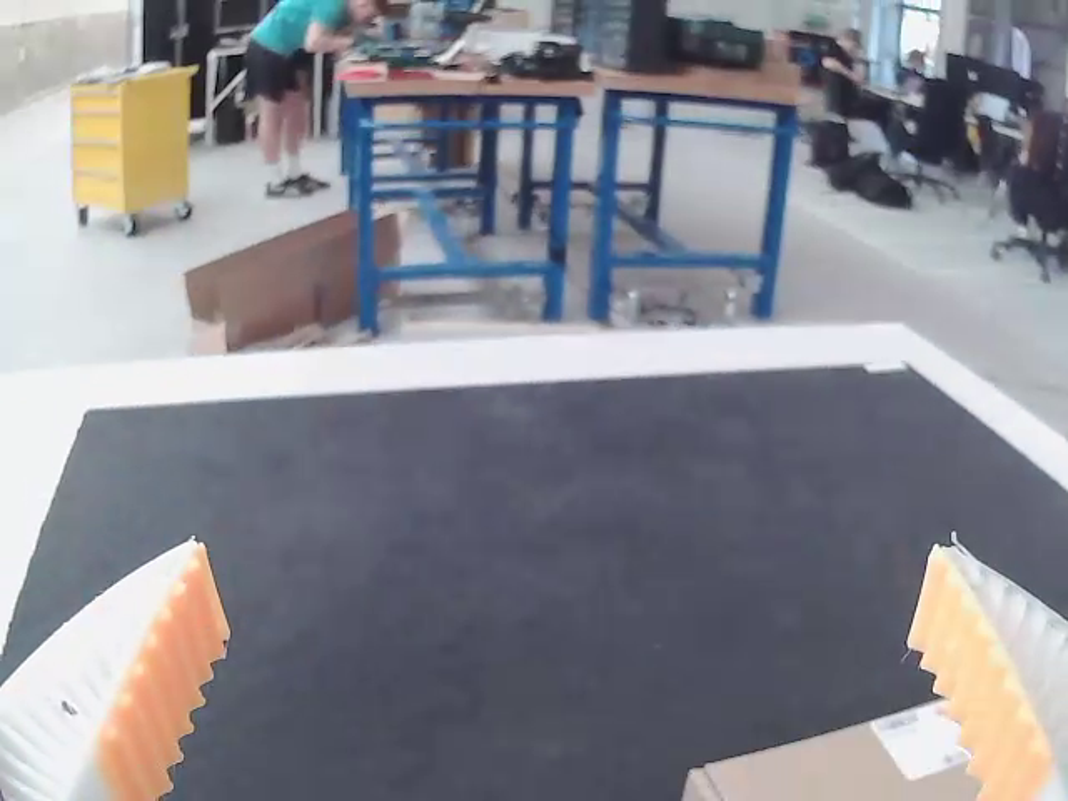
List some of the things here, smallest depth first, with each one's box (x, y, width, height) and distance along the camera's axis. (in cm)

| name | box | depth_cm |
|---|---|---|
| brown cardboard box | [185, 210, 215, 144] | 304.0 |
| black case | [669, 17, 97, 53] | 322.3 |
| blue metal workbench | [589, 63, 210, 259] | 337.3 |
| yellow tool cabinet | [72, 67, 125, 168] | 440.9 |
| blue metal workbench | [340, 78, 251, 256] | 592.7 |
| black computer monitor | [946, 53, 79, 52] | 630.8 |
| black office chair | [976, 115, 42, 104] | 636.8 |
| black bag | [826, 154, 87, 55] | 664.1 |
| black office chair | [898, 78, 70, 122] | 670.5 |
| black bag | [811, 120, 38, 47] | 697.3 |

